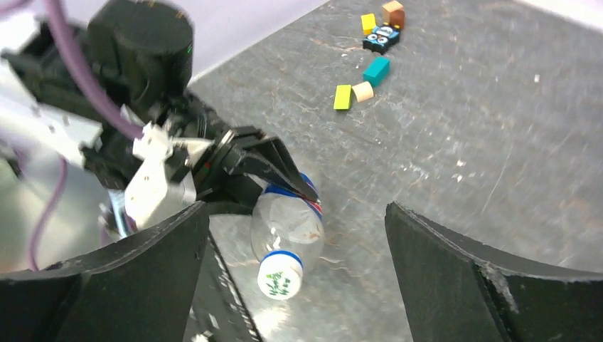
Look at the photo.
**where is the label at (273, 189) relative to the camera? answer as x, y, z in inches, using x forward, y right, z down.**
(11.8, -1.0, 0.7)

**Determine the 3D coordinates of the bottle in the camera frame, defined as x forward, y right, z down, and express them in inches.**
(9.6, -0.4, 1.9)

